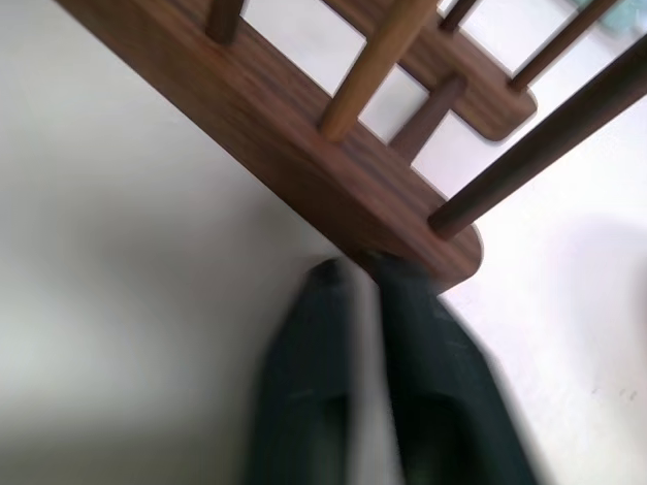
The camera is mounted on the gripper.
what depth is the spot at (241, 239) at
Give it in inches. Digits only.
Answer: 4.1
From where this photo was taken, how far away is the spot at (349, 172) (inches)? Digits only.
Answer: 3.9
Say the depth of the spot at (619, 411). Give it in inches. Digits only.
Answer: 4.9
Tell which is farther away: the spot at (116, 378) or the spot at (126, 46).
Answer: spot at (126, 46)
How far back from the lens is the spot at (140, 236) (inches)? Digits only.
Answer: 3.6
